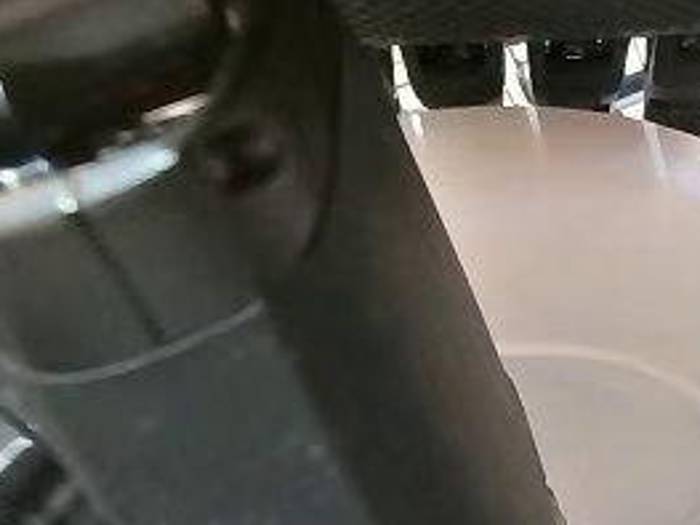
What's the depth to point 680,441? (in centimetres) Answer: 14.4 centimetres
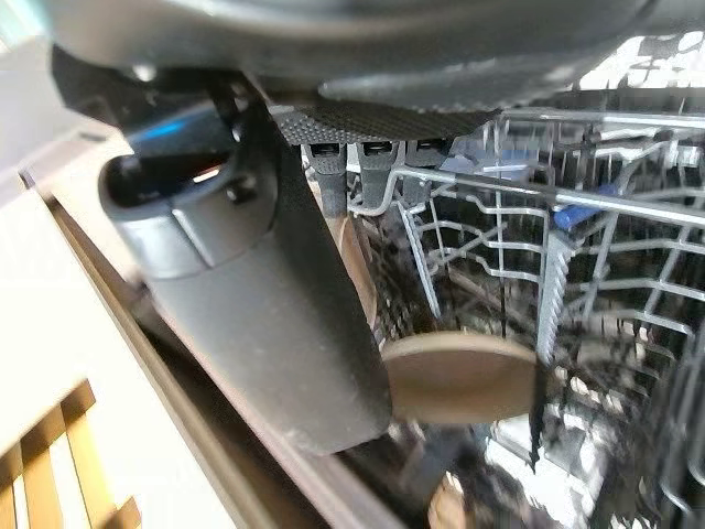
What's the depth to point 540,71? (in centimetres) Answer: 5.0 centimetres
